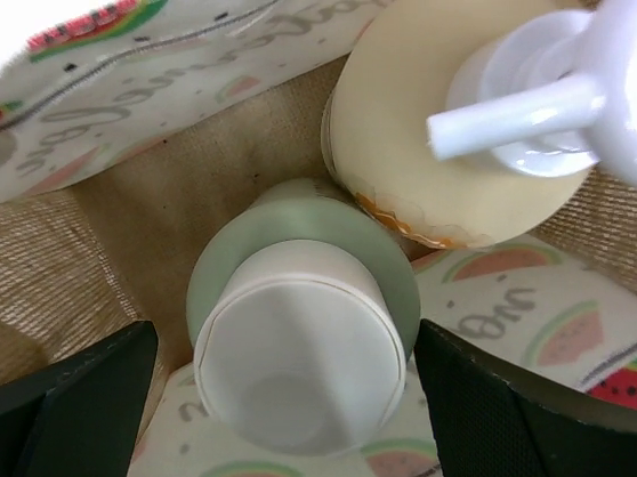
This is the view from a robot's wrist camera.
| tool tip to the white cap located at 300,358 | 55 mm |
